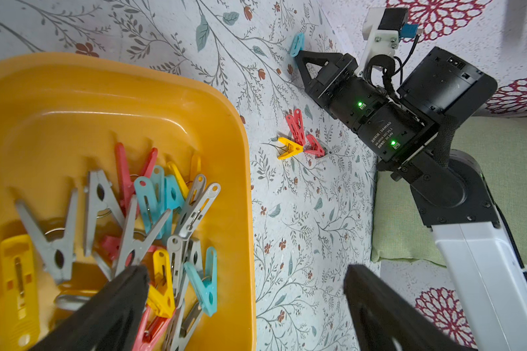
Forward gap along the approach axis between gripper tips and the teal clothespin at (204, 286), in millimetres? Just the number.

68

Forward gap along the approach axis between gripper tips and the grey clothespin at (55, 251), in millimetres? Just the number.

36

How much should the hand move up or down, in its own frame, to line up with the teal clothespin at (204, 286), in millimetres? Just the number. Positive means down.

109

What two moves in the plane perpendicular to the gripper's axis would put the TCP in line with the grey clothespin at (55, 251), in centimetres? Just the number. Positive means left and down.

[12.4, 2.8]

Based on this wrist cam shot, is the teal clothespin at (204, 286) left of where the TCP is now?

yep

